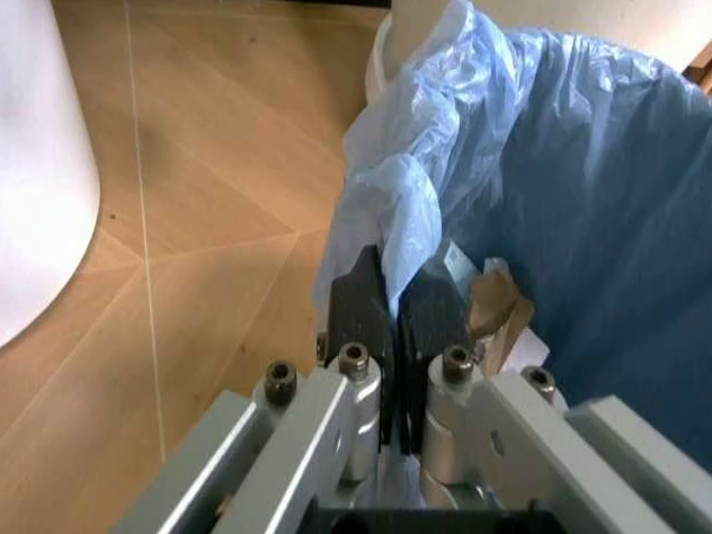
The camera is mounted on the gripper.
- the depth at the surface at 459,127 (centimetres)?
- 13.6 centimetres
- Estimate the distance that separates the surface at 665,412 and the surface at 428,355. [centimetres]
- 21.9 centimetres
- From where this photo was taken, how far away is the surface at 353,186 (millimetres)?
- 141 millimetres
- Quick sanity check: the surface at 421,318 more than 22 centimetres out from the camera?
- nope
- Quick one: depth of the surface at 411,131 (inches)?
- 5.2 inches
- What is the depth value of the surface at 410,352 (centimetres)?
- 9.6 centimetres
